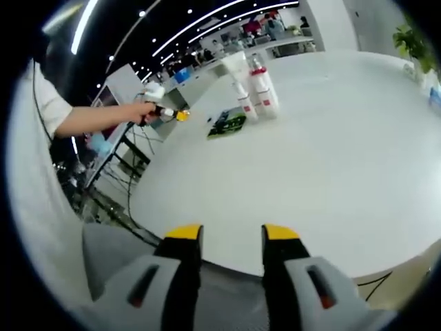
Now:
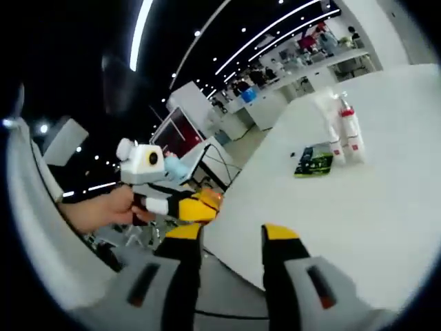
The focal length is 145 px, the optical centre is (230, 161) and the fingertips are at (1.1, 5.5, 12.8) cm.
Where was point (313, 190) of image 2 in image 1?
[225, 147]
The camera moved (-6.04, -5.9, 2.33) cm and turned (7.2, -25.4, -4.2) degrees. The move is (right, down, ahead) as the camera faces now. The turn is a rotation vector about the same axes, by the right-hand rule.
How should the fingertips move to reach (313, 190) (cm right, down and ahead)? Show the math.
Same point in image 1: (225, 147)
Lens distortion: too large to triangulate
Depth by eye ~ 31.2 cm
Right of the camera ~ 20.8 cm
Down from the camera ~ 7.3 cm
Offset = (right, down, depth) - fingertips = (20.8, 7.3, 31.2) - (1.1, 5.5, 12.8) = (19.7, 1.8, 18.4) cm
If I closed now, would that point be between the fingertips? no
